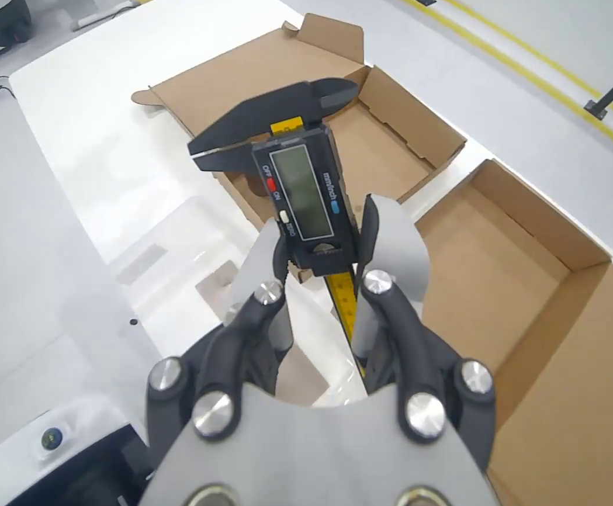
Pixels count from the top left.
Of the digital caliper near x=302, y=198 and point x=596, y=189, which one is farther from the camera? Point x=596, y=189
depth from camera for point x=380, y=118 46.9 cm
How far is point x=120, y=153 from me, looking through this camera? 47.2 cm
From point x=131, y=0, how far is the digital caliper near x=302, y=198? 296.9 cm
Point x=131, y=0 vs point x=169, y=180: is the first one farther from the camera? Reply YES or NO. YES
Could you estimate how far point x=77, y=183 is from the camera? 45.7 cm
